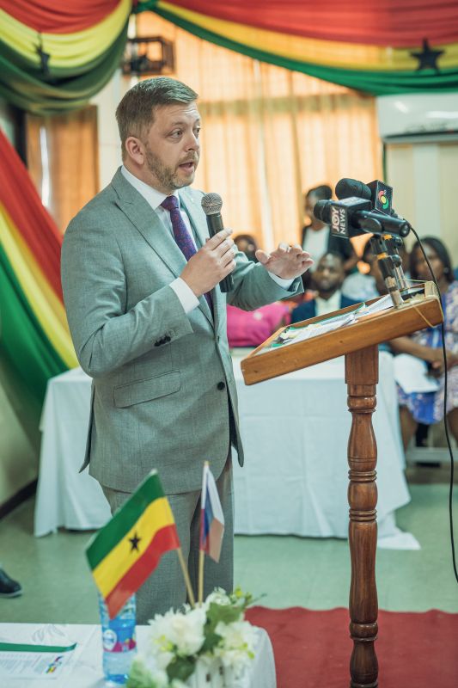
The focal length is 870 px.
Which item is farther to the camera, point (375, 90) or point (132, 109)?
point (375, 90)

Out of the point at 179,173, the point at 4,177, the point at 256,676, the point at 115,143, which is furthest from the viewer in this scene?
the point at 115,143

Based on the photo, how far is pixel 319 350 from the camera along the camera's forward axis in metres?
1.71

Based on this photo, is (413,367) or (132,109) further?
(413,367)

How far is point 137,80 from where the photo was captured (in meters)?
5.94

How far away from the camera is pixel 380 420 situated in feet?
11.7

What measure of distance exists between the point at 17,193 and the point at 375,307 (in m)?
2.60

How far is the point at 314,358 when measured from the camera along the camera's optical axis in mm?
1717

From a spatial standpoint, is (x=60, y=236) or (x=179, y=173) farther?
(x=60, y=236)

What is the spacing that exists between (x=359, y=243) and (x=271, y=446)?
2.39 m

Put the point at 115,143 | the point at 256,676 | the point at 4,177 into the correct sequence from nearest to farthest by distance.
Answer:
the point at 256,676, the point at 4,177, the point at 115,143

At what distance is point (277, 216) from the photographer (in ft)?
19.2

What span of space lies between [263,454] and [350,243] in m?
2.06

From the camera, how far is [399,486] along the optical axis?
361cm

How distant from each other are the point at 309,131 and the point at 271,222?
0.64 metres

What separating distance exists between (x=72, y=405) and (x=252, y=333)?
1045 mm

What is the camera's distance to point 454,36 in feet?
16.9

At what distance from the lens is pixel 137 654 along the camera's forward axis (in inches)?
59.7

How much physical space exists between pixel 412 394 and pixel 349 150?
2046 mm

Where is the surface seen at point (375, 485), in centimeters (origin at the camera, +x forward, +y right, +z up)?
(192, 32, -31)

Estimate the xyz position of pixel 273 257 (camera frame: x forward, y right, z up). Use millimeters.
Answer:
(2016, 103, 199)

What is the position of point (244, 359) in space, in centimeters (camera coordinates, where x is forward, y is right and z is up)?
(174, 3, -3)

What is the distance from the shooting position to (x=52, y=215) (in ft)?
17.3
